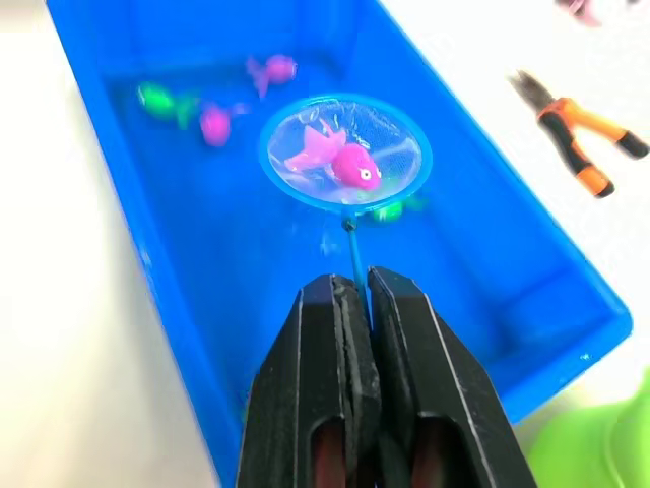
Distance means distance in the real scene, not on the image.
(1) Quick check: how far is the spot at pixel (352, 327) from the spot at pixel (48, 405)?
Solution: Just about 17.6 cm.
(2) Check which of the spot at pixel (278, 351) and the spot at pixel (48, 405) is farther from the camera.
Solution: The spot at pixel (48, 405) is further.
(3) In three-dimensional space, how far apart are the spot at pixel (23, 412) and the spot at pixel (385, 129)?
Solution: Just about 20.7 cm.
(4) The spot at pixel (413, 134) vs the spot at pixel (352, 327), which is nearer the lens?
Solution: The closer one is the spot at pixel (352, 327).
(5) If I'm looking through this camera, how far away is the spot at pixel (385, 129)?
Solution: Estimated at 18.8 cm.
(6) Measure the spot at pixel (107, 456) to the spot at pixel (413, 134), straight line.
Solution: About 19.7 cm apart.
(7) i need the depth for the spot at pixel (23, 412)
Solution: Estimated at 17.4 cm.
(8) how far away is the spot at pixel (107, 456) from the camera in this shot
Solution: About 17.0 cm from the camera.
